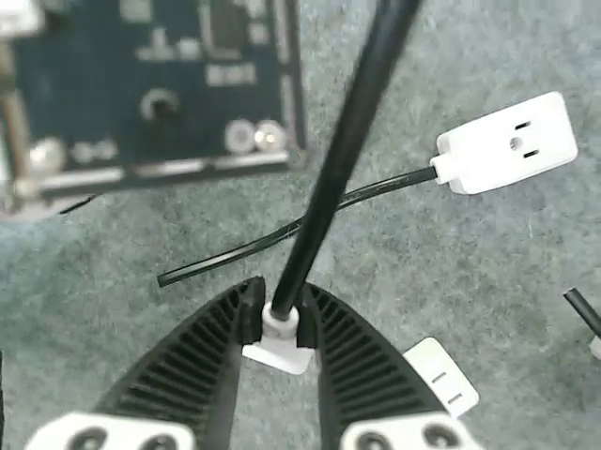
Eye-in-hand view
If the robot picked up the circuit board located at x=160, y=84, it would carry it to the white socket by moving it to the right in the frame.
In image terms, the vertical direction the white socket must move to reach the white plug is down.
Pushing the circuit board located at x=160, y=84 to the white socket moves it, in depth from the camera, farther
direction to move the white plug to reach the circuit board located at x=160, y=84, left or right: left
